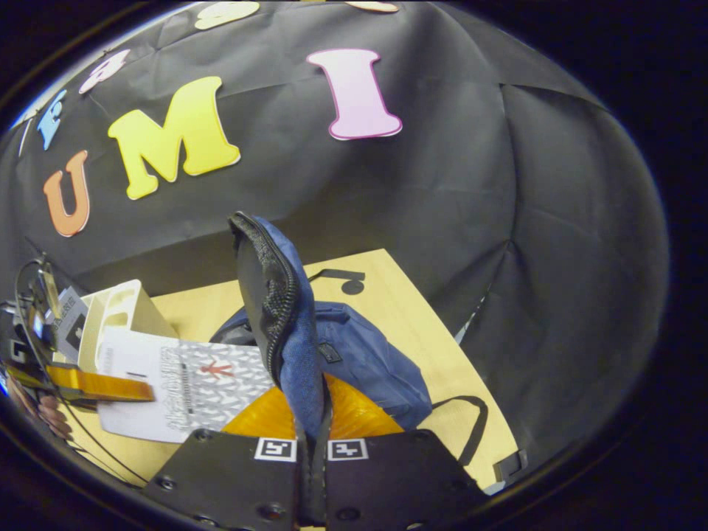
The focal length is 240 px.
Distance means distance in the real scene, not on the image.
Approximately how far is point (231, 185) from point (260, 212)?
111 mm

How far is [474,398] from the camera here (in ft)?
1.043

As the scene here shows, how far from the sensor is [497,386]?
737mm

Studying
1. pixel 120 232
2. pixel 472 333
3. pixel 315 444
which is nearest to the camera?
pixel 315 444

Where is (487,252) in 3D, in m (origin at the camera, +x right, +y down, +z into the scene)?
(0.484, -0.064, 0.780)

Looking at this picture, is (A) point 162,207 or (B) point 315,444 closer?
(B) point 315,444

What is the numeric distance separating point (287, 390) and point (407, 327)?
1.428 feet

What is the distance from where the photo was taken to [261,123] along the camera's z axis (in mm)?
452

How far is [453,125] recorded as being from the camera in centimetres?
53.6

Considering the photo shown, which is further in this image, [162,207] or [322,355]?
[162,207]

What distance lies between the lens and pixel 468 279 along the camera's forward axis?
833 millimetres

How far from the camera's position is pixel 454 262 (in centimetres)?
79.4

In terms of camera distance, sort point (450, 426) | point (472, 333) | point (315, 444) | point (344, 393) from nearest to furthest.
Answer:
point (315, 444)
point (344, 393)
point (450, 426)
point (472, 333)

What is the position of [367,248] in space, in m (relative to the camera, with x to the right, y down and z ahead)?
(0.043, -0.061, 0.741)

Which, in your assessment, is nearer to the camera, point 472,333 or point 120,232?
point 120,232

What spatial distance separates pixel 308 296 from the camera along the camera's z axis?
0.096 metres

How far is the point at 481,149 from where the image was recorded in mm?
585

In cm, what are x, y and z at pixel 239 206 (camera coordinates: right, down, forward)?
(-28.1, -17.9, 55.1)

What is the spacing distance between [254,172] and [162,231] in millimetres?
323

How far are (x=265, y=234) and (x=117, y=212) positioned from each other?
734 millimetres

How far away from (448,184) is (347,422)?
2.344 ft

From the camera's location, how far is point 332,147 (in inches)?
20.65

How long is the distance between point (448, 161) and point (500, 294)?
21.89 inches
